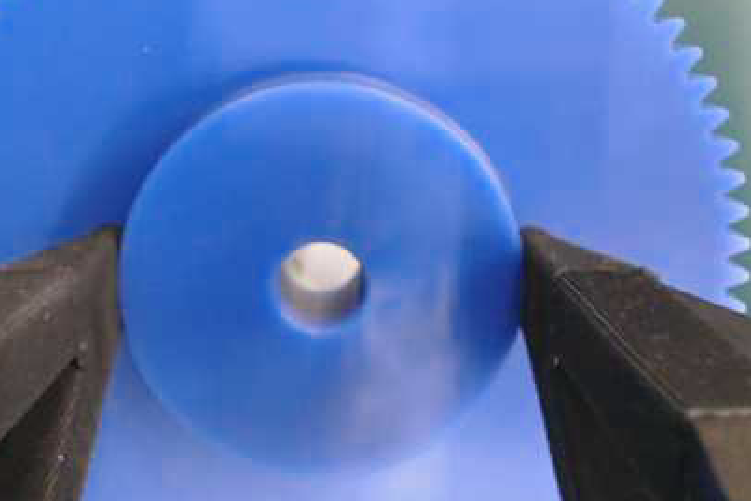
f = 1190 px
- Do you know how wide the hub @ x=336, y=334 is?
1) 8 cm 2) 2 cm 3) 4 cm 4) 5 cm
- 4)
- I'd like the distance from the camera to the hub @ x=336, y=334.
1) 16 cm 2) 33 cm
- 1)
